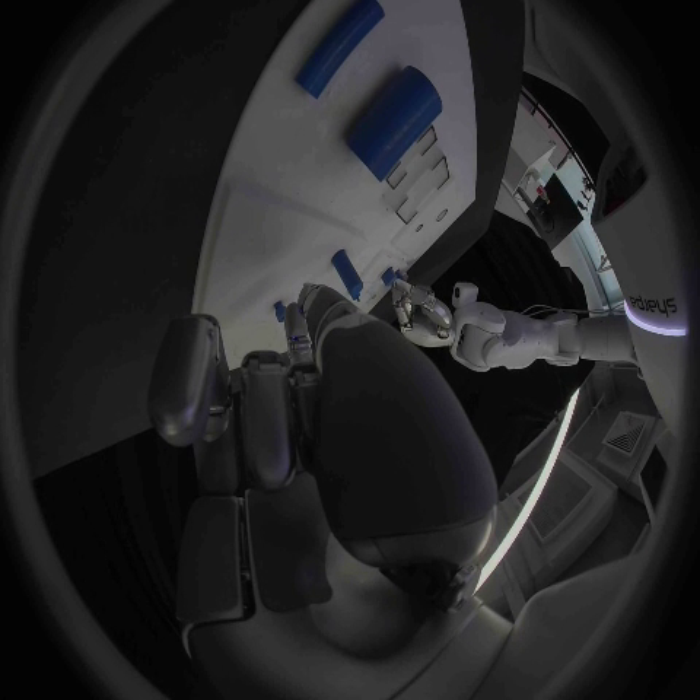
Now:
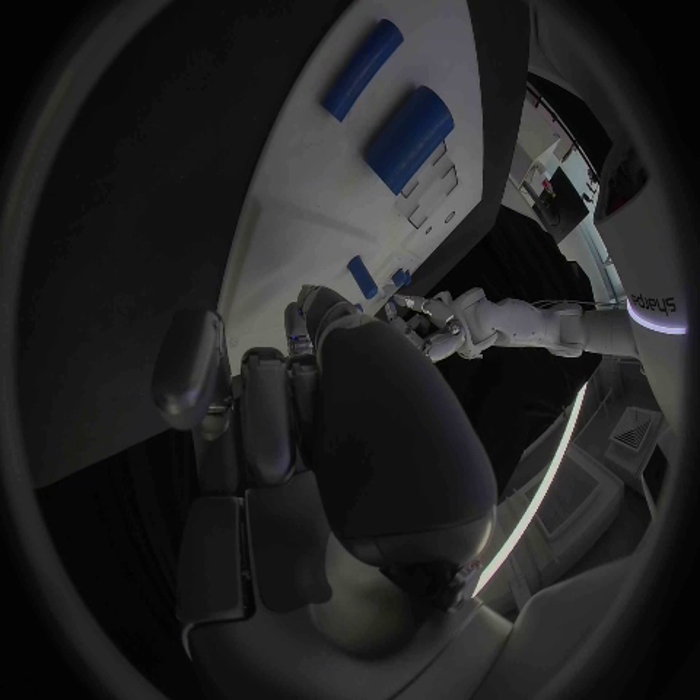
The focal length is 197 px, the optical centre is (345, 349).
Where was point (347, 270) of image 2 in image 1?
[332, 265]
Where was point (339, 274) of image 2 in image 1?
[323, 270]
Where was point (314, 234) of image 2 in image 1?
[292, 222]
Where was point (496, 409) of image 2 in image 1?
[489, 413]
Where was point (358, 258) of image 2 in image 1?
[342, 253]
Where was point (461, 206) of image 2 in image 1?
[454, 204]
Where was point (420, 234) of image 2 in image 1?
[411, 230]
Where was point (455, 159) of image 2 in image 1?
[446, 151]
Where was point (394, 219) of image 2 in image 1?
[382, 213]
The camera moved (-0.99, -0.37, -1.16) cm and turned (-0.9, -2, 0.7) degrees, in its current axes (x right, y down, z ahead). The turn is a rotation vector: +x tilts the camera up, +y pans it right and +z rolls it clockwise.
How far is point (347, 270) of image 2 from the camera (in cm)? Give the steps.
In image 1: (332, 265)
Lens distortion: too large to triangulate
Estimated depth ≈ 20.4 cm
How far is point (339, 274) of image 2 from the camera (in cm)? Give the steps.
In image 1: (323, 270)
Lens distortion: too large to triangulate
Estimated depth ≈ 20.0 cm
